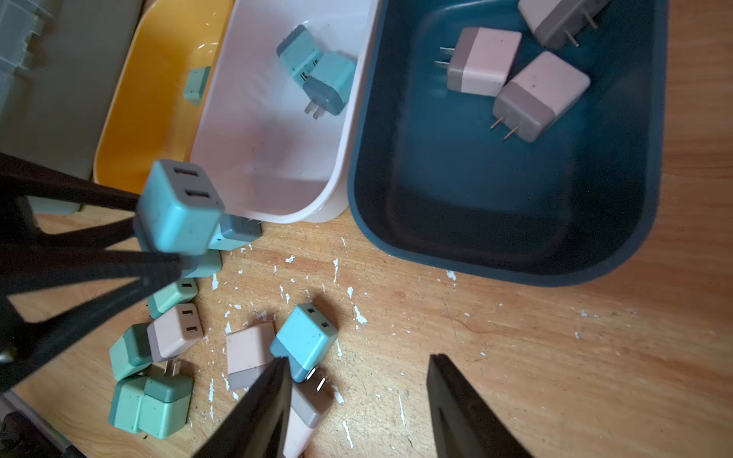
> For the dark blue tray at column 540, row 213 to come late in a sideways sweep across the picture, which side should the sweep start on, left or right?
left
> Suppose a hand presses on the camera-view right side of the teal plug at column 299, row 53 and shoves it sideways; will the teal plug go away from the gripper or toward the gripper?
away from the gripper
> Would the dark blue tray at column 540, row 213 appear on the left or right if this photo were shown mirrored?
left
